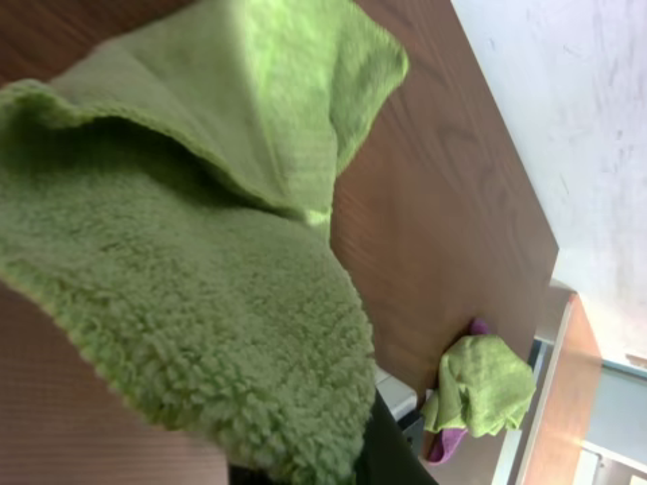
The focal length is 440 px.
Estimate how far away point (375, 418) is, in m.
0.073
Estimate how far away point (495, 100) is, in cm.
56.5
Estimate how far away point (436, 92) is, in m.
0.438
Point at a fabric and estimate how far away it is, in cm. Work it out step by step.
Position in the image: (480, 399)
Endpoints: (467, 429), (501, 340)
Size in pixels = √((501 - 467)² + (429 - 340)²) = 95 px
True size ≈ 13.4 cm
Distance from the camera = focal length × true size / size in pixels = 440 × 13.4 / 95 = 62.1 cm
